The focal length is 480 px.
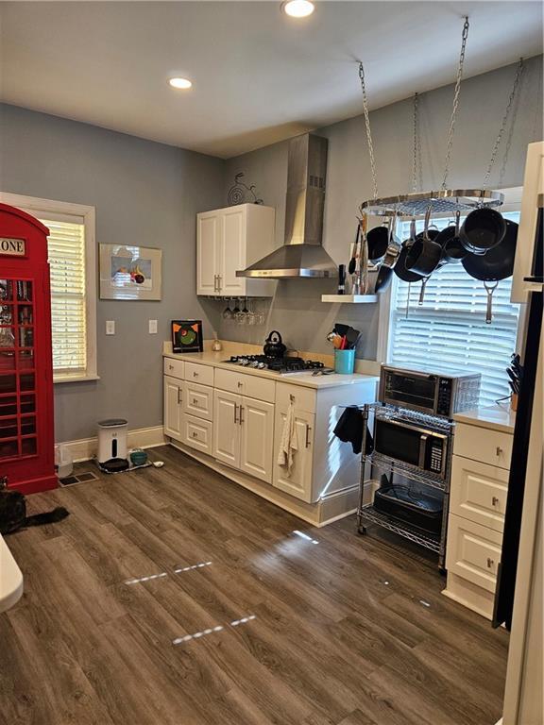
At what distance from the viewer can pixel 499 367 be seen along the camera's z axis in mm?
2854

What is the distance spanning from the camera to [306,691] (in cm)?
186

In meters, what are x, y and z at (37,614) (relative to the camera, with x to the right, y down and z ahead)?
(-1.09, 1.17, 2.24)

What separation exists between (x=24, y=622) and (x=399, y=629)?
171cm

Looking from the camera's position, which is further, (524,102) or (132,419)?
(132,419)

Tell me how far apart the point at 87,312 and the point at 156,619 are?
270 cm

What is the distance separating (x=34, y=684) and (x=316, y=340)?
9.41 ft

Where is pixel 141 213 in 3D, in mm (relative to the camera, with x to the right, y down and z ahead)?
(-1184, -1346, 4371)

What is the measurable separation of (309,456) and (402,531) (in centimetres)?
72

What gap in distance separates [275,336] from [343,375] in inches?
40.2

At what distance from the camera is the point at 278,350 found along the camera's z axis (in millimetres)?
4039

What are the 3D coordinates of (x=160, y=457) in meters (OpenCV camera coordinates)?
(-1.02, 0.87, 4.41)

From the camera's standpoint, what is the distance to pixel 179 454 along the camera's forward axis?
4.51 metres

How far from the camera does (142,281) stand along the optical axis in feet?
14.6

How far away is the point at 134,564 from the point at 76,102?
3.17 m

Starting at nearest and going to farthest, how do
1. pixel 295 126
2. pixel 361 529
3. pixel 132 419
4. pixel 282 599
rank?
pixel 282 599
pixel 361 529
pixel 295 126
pixel 132 419

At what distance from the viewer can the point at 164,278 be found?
4.60 metres

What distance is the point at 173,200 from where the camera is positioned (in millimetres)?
4559

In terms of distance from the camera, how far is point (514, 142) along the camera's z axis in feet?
8.86

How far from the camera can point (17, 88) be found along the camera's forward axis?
129 inches

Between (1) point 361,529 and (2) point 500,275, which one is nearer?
(2) point 500,275

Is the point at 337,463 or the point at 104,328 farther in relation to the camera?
the point at 104,328

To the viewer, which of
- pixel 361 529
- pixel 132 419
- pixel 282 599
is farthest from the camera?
pixel 132 419
